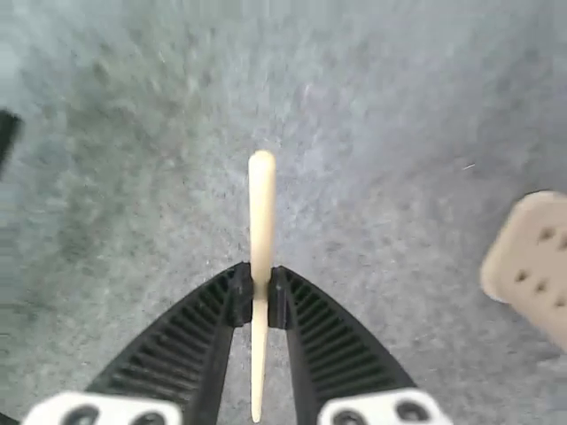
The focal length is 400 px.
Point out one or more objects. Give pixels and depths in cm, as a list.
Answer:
- basket (531, 257): 22.3 cm
- single wooden chopstick (261, 213): 10.9 cm

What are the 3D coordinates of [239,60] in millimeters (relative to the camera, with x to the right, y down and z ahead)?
(-28, -83, 218)

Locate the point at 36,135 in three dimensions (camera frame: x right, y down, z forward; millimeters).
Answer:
(-142, -43, 224)

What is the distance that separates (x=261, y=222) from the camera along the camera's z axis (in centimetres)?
11.1

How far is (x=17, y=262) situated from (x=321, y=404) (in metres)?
0.24

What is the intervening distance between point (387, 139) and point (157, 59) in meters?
0.14

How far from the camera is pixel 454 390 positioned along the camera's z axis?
27.5 cm

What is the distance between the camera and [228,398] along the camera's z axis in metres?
0.27

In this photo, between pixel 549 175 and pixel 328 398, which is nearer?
pixel 328 398

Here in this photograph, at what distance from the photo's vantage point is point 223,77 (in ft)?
0.72

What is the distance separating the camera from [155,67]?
216 millimetres

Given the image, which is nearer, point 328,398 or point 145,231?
point 328,398

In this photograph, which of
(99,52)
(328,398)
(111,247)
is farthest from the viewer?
(111,247)

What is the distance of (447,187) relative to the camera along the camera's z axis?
0.24 metres

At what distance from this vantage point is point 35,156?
0.743ft

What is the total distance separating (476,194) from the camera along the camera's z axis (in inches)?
9.60

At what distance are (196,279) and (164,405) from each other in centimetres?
18.1

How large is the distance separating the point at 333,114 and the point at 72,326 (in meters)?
0.21
